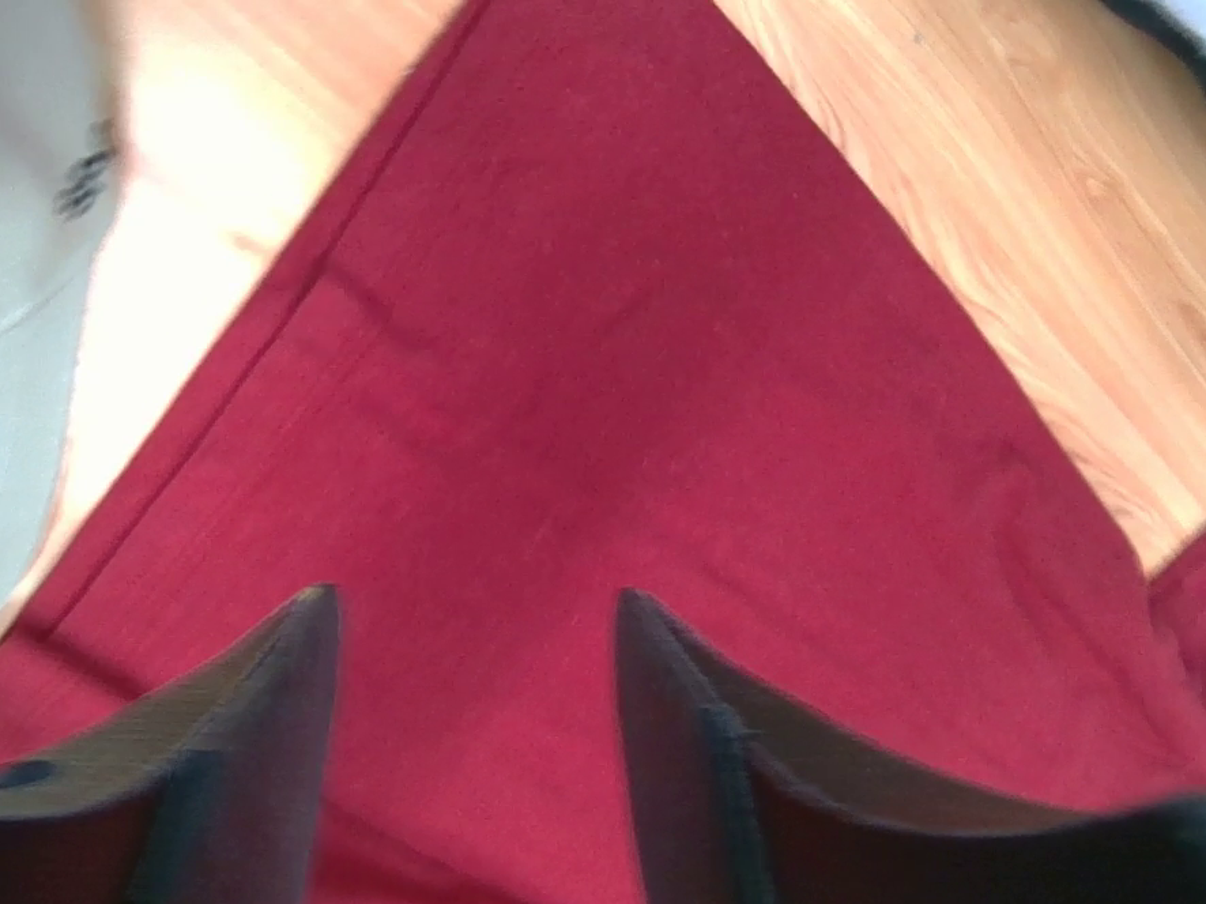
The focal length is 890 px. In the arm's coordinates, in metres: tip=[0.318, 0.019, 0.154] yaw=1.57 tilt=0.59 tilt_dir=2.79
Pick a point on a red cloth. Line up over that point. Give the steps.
Red cloth: at (605, 365)
Spot straight below the gripper: (377, 415)
Gap right in the image ~ 0.075 m
Gap up in the image ~ 0.014 m
Image right, in the arm's axes = (cos(yaw), sin(yaw)) = (cos(1.57), sin(1.57)) = (0.001, 1.000)
Image up, in the arm's axes = (-sin(yaw), cos(yaw)) = (-1.000, 0.001)
Move = gap right * image right + gap up * image up = 0.075 * (0.001, 1.000) + 0.014 * (-1.000, 0.001) = (-0.014, 0.075) m
New position = tip + move = (0.318, 0.019) + (-0.014, 0.075) = (0.304, 0.094) m
Distance to move = sqrt((-0.014)**2 + 0.075**2) = 0.076 m
Lined up before the move (within 0.02 m)? 0.076 >= 0.02, so no
